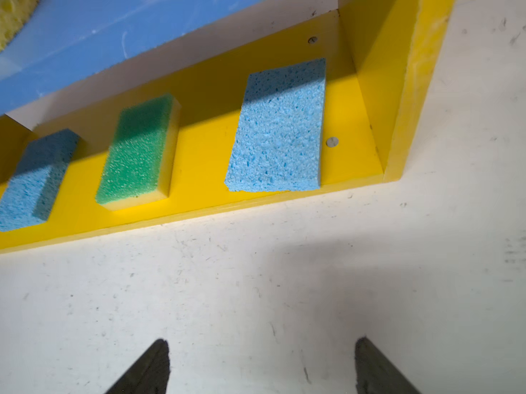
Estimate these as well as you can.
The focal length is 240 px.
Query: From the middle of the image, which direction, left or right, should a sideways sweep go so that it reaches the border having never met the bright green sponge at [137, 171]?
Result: right
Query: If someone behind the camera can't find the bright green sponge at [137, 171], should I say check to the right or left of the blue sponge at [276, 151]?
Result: left
